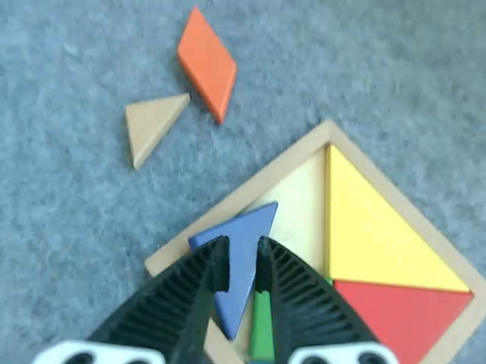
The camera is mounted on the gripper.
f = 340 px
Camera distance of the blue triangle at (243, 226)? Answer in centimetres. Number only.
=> 16.7
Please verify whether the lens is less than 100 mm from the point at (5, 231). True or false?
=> false
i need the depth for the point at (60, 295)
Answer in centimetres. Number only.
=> 15.9
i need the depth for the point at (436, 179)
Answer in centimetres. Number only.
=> 19.9
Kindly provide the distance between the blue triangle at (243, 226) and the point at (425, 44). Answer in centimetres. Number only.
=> 18.1
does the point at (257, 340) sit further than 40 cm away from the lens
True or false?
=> false
